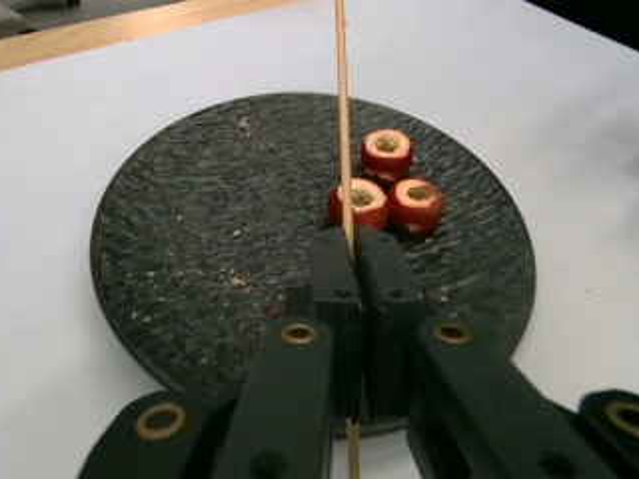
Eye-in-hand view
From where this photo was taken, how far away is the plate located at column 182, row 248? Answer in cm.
20.1 cm
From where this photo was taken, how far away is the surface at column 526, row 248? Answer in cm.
21.0 cm
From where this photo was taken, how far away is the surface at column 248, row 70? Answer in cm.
33.6 cm
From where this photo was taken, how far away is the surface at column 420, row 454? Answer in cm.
7.4 cm
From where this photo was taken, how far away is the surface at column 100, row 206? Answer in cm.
19.8 cm
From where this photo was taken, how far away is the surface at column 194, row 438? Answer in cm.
5.3 cm
